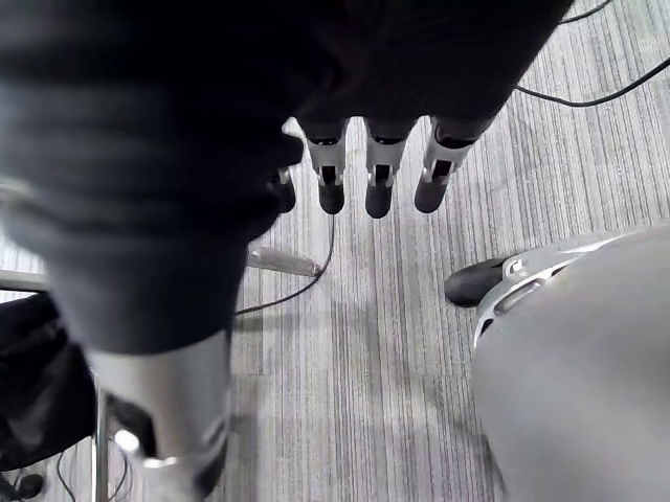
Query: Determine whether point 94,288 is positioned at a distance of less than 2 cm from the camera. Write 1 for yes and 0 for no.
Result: 0
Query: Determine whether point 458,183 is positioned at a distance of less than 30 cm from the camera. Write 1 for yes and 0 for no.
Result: 0
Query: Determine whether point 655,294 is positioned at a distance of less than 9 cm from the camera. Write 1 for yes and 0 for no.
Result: 0
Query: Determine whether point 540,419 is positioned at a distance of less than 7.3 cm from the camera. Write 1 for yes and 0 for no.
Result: 0
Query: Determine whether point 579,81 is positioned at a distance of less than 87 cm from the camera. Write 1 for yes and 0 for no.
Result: 1
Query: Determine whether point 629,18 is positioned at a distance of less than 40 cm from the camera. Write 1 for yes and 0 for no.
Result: 0
